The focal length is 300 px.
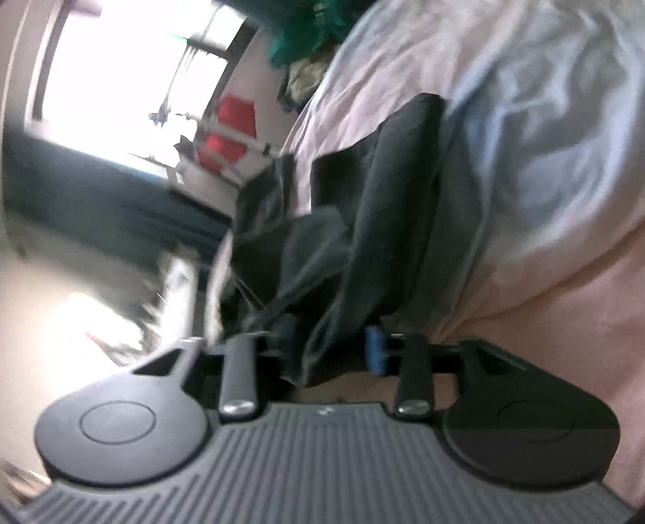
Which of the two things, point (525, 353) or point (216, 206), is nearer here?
point (525, 353)

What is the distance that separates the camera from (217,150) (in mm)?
1320

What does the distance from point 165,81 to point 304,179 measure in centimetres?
174.3

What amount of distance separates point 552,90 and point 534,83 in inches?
0.88

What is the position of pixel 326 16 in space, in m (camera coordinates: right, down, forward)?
(-0.012, -1.024, 1.002)

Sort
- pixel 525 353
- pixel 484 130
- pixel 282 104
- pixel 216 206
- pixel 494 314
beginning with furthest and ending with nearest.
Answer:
1. pixel 282 104
2. pixel 216 206
3. pixel 484 130
4. pixel 494 314
5. pixel 525 353

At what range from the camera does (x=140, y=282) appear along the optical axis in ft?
6.772

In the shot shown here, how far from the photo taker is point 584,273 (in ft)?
0.431

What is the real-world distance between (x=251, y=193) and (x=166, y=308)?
4.258 feet

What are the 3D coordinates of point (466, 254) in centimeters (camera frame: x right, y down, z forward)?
(10.2, 0.1, 20.8)

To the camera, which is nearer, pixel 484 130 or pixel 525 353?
pixel 525 353

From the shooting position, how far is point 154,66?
1436 millimetres

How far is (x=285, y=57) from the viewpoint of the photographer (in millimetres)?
1270

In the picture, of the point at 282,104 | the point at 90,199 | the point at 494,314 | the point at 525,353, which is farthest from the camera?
the point at 90,199

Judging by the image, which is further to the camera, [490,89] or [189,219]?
[189,219]

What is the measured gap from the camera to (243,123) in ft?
4.386

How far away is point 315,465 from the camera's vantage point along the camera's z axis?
1.70 inches

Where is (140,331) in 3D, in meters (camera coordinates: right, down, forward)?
(-1.334, 0.557, 1.776)

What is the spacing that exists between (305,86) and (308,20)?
395 millimetres

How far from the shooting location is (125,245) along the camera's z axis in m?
2.009

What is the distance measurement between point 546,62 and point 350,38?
47.7 cm

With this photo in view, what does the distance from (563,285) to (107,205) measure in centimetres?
244.5

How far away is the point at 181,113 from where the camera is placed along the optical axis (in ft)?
3.479
